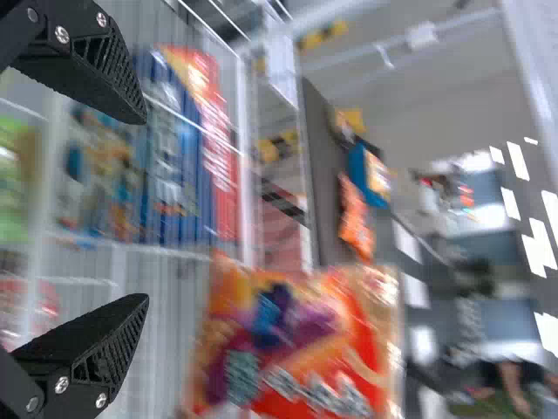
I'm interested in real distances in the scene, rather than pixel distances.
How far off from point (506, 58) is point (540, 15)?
1.390 metres

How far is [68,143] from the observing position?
44.6 cm

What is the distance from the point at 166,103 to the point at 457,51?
1.574 meters

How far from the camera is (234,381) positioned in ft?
1.044

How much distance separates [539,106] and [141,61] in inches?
17.70

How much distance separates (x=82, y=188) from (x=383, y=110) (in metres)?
1.593

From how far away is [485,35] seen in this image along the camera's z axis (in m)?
1.498

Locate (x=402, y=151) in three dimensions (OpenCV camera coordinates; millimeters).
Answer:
(720, -338, 2068)

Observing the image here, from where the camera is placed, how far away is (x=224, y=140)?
0.483m

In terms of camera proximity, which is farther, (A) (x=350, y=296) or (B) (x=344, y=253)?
(B) (x=344, y=253)

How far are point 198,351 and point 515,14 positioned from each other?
47.1cm

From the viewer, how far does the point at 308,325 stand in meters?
0.309

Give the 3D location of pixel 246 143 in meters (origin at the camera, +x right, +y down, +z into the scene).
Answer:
(-0.056, -0.098, 0.525)

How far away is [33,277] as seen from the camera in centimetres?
23.3

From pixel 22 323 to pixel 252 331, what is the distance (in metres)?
0.176

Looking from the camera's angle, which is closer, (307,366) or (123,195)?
(307,366)

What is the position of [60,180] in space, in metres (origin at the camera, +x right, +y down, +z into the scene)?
(-0.291, -0.036, 0.447)

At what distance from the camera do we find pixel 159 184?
1.404 ft

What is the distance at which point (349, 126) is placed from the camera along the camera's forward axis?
1.585 meters

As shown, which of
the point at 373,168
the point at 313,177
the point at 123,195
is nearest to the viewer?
the point at 123,195

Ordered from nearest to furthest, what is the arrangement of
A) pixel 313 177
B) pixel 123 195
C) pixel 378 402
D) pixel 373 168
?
pixel 378 402, pixel 123 195, pixel 313 177, pixel 373 168

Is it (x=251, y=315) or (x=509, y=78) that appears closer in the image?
(x=251, y=315)

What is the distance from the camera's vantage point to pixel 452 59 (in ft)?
5.131
